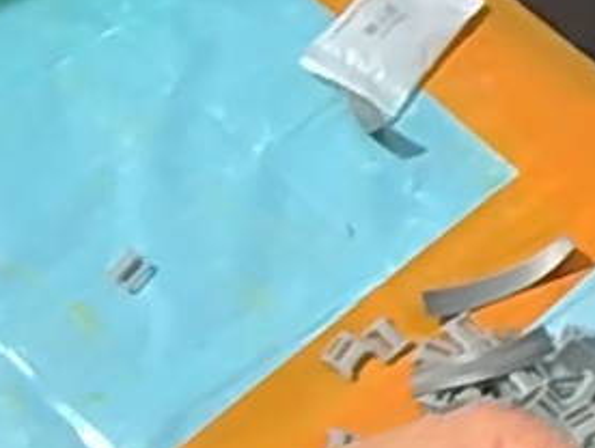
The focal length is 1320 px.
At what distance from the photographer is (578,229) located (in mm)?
440

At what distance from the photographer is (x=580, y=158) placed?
45.5 centimetres

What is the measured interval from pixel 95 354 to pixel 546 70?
0.634 feet

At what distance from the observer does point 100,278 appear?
0.427 meters

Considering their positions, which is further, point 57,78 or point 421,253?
point 57,78

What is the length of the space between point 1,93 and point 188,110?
0.068 meters

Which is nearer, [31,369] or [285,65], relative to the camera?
[31,369]

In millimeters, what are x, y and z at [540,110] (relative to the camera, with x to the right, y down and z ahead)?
(85, -40, 468)

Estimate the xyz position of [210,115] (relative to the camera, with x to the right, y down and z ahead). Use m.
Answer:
(-0.031, -0.038, 0.465)

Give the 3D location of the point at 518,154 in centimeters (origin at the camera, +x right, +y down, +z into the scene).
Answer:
(7.6, -2.4, 45.6)

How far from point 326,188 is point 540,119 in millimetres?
81

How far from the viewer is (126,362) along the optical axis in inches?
16.01

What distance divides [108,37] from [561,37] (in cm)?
16.6

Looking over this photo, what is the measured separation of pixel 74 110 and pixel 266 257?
0.303ft

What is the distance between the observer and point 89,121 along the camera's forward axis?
463mm

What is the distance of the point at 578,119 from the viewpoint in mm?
466

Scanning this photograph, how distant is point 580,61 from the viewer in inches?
18.99

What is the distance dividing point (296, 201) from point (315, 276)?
0.032 m

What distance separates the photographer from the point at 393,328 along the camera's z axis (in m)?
0.414

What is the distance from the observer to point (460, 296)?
0.423 meters
